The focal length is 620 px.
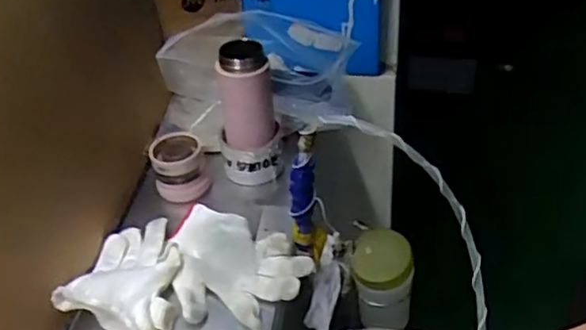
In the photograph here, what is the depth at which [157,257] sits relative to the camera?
699 millimetres

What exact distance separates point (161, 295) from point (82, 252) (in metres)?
0.109

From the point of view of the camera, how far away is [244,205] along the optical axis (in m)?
0.846

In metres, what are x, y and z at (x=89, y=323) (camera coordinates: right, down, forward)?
(-0.218, 0.170, 0.678)

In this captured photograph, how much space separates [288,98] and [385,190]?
1.214 feet

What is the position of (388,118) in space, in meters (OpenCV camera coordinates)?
(0.168, -0.081, 1.086)

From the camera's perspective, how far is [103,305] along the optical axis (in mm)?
629

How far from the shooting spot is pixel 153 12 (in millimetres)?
883

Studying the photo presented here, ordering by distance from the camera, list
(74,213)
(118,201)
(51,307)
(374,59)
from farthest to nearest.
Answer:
1. (374,59)
2. (118,201)
3. (74,213)
4. (51,307)

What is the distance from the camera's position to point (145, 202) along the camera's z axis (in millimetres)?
817

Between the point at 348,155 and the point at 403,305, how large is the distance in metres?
0.364

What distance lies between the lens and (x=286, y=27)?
858 mm

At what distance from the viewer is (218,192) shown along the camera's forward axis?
878mm

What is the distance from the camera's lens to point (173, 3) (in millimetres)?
893

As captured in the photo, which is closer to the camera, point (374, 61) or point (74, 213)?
point (74, 213)

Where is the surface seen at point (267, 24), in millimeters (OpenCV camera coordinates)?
(-35, -193, 862)

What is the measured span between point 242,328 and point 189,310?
5.8 cm

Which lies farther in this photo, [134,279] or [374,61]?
[374,61]

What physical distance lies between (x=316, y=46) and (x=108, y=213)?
0.359 m

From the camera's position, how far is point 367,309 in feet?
2.554

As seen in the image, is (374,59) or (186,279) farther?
(374,59)

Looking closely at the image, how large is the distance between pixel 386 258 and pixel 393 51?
455mm

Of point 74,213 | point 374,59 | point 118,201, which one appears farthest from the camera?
point 374,59
